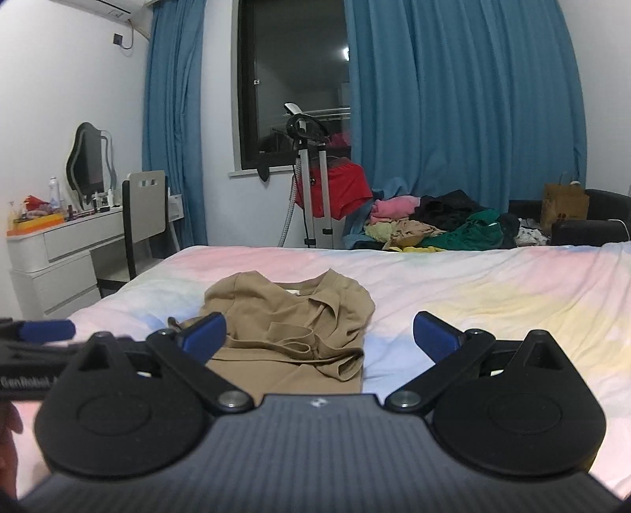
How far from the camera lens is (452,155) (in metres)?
1.469

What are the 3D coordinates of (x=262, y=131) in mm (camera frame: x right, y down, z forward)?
(-384, -757, 1828)

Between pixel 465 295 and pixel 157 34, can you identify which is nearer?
pixel 465 295

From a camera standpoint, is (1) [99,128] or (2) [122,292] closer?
(2) [122,292]

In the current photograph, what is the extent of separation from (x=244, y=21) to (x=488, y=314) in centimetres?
225.2

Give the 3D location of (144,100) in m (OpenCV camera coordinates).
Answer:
(-1.278, -1.054, 1.663)

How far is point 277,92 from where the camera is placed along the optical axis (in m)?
1.747

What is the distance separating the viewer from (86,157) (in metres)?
1.229

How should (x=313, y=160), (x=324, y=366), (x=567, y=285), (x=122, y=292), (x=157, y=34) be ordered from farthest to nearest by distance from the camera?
(x=157, y=34) → (x=313, y=160) → (x=122, y=292) → (x=567, y=285) → (x=324, y=366)

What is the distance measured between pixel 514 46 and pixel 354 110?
44.94 inches

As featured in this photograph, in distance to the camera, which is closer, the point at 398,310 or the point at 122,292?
the point at 398,310

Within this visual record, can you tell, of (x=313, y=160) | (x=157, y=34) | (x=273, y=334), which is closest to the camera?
(x=273, y=334)

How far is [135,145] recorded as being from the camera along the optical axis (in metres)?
1.674

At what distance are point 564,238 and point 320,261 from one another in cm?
95.2

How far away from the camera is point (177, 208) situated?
1.704 metres

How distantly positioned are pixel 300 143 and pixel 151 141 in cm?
129.0

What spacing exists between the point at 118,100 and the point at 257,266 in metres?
1.765

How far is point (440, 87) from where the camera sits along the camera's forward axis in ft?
4.497

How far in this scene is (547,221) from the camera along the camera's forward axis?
1.232 meters

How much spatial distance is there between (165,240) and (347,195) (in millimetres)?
1159

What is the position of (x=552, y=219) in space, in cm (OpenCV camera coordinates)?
(123.5, -13.7, 119.8)

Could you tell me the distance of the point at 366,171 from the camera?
1.542m

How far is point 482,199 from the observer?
146.7 cm
